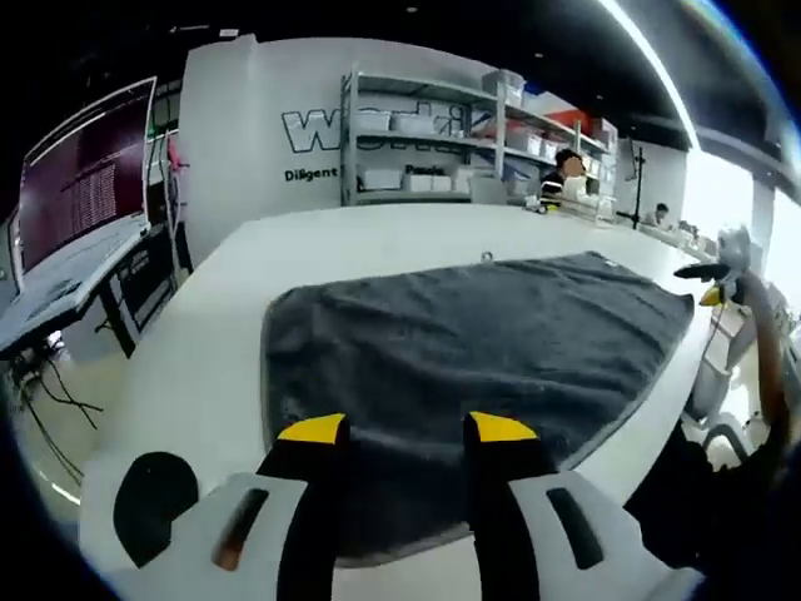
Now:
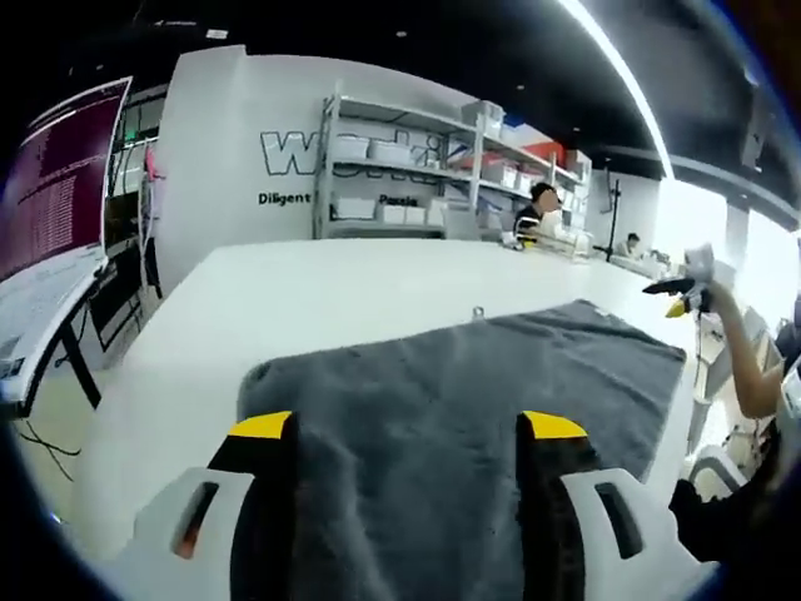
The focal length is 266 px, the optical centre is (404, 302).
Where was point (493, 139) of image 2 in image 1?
[515, 107]
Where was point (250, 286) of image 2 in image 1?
[279, 245]
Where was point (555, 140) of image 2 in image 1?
[579, 108]
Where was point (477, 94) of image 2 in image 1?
[496, 63]
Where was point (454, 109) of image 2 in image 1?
[474, 79]
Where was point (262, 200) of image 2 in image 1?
[288, 178]
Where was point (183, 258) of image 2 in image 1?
[213, 236]
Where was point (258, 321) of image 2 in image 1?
[285, 268]
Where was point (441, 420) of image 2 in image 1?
[436, 331]
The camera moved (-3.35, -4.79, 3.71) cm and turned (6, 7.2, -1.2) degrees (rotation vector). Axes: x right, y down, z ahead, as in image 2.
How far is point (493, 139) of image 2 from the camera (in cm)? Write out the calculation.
In image 1: (515, 107)
Lens distortion: too large to triangulate
Depth: about 260.2 cm
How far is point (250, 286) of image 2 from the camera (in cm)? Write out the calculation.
In image 1: (279, 245)
Lens distortion: too large to triangulate
Depth: about 49.7 cm
